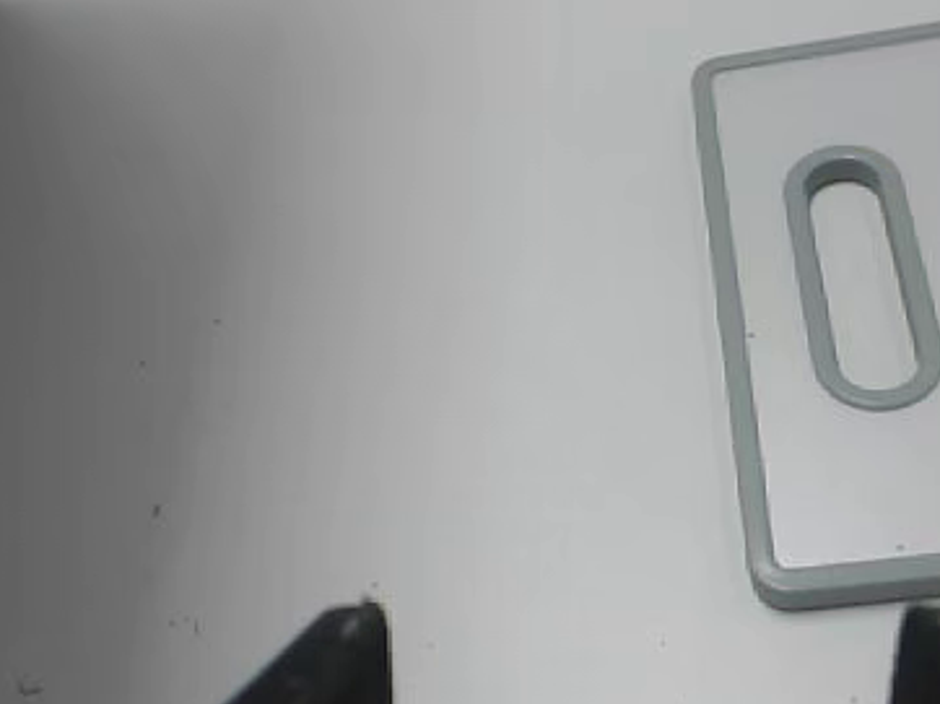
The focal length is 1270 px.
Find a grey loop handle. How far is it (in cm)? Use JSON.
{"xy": [832, 167], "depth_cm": 43.8}
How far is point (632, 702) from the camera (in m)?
0.342
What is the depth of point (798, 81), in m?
0.465
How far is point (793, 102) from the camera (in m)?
0.459
